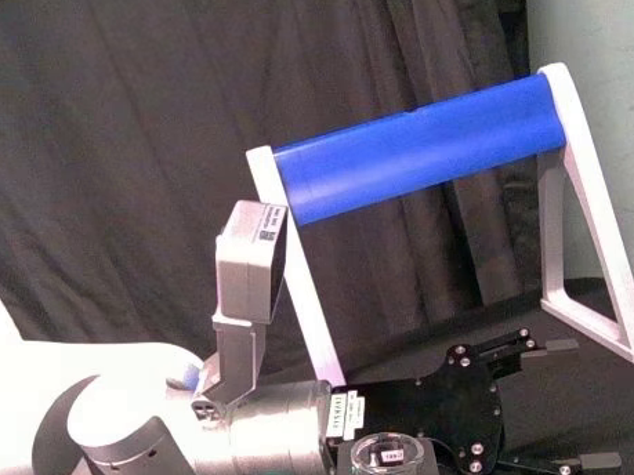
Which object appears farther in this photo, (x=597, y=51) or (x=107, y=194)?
(x=107, y=194)

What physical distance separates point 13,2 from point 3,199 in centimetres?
40.7

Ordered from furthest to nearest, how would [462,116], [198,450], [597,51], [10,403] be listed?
[597,51], [462,116], [10,403], [198,450]

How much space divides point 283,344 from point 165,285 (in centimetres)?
29.5

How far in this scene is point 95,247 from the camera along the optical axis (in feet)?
4.046

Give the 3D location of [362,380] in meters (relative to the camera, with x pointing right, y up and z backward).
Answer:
(0.052, -0.161, -0.601)

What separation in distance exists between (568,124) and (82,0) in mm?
1006

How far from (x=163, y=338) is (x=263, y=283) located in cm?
110.3

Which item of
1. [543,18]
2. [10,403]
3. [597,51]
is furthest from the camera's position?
[543,18]

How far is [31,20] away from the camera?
1.144 m

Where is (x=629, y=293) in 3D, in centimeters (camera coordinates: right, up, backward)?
(28.5, -5.1, -47.3)

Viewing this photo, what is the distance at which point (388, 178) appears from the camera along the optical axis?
0.470m

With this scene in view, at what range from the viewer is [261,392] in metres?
0.317

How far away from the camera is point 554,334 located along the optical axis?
56.3cm

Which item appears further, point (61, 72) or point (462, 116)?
point (61, 72)

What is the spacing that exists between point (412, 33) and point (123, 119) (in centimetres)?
62.8

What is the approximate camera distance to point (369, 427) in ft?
0.961

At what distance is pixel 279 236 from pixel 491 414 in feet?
0.489

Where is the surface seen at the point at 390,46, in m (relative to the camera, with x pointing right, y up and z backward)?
(0.125, 0.324, -0.931)

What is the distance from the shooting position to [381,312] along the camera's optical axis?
1.067 meters

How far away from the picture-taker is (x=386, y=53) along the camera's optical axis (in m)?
0.937

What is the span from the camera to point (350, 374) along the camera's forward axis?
2.049 ft
